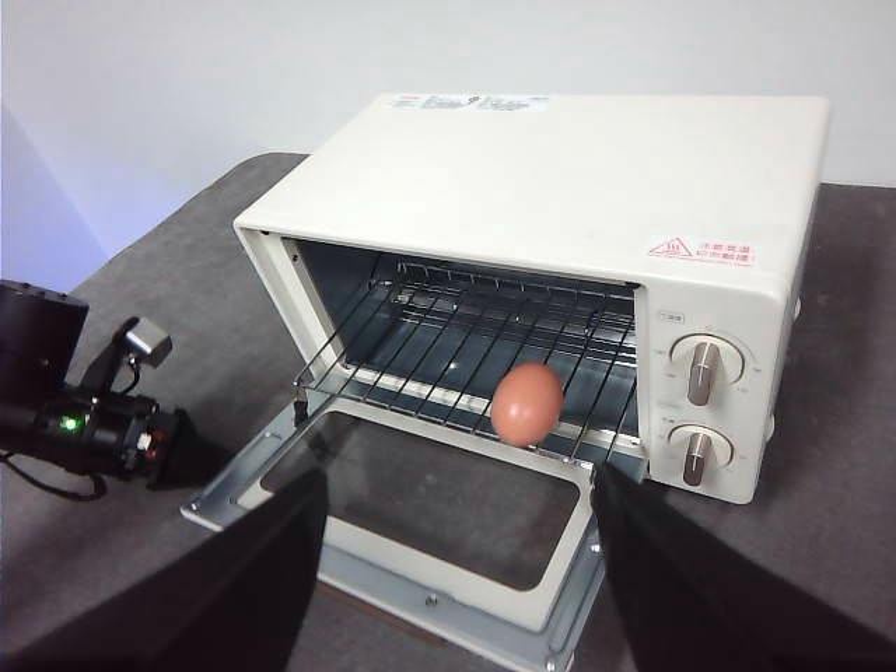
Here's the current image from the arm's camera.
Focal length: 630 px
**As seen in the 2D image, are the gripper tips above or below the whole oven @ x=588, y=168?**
below

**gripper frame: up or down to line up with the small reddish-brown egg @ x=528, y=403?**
down

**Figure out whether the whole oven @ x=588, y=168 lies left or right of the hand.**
right

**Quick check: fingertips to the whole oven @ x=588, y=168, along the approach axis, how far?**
~31.0 cm

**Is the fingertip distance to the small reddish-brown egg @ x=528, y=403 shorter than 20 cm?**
no

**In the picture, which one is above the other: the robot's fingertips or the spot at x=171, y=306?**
the spot at x=171, y=306

